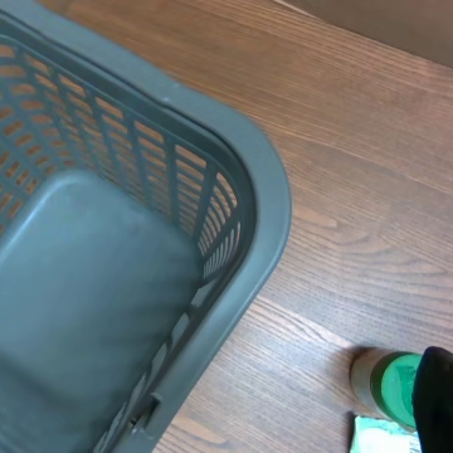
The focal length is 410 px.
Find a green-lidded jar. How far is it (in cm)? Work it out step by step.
Pixel: (384, 369)
Edges: (381, 415), (387, 350)
Apparent size = sqrt((387 - 381)^2 + (415 - 350)^2) = 65 px
True size ≈ 6.1 cm
Depth = focal length * true size / apparent size = 410 * 6.1 / 65 = 38.5 cm
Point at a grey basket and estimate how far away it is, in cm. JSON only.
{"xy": [29, 201], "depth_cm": 50.4}
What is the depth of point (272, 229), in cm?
22.0
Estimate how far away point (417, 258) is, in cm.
47.8
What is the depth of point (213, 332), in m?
0.211
